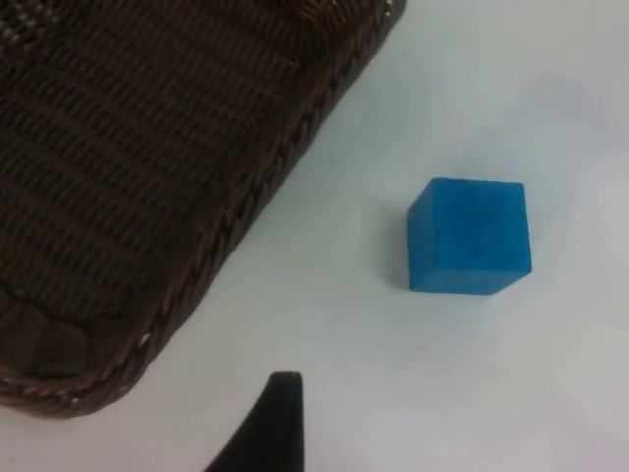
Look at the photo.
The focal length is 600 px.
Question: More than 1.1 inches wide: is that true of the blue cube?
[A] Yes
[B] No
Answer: A

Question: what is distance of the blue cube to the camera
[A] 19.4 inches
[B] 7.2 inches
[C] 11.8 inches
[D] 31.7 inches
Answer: C

